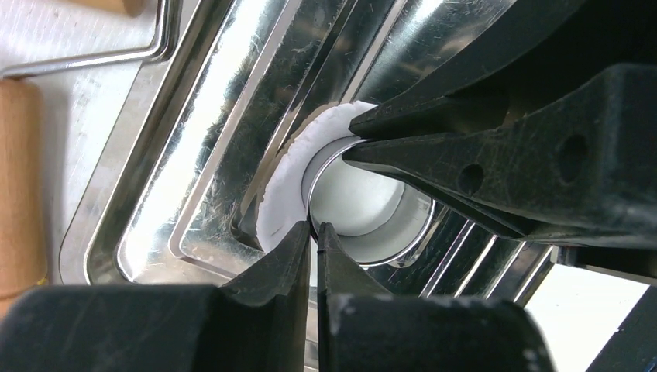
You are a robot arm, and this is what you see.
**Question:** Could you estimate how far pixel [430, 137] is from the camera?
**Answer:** About 0.106 m from the camera.

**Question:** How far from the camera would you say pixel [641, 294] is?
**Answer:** Looks like 0.262 m.

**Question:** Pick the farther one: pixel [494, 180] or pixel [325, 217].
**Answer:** Looks like pixel [325, 217].

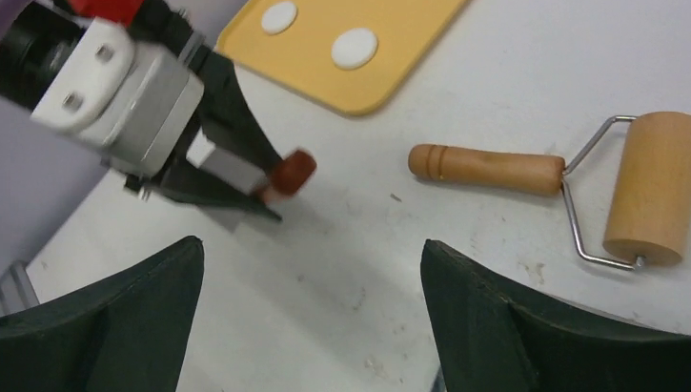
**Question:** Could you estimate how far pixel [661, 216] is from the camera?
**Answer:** About 0.252 m from the camera.

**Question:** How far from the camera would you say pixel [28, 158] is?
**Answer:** Looks like 0.504 m.

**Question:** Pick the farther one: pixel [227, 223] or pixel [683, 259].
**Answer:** Looks like pixel [227, 223].

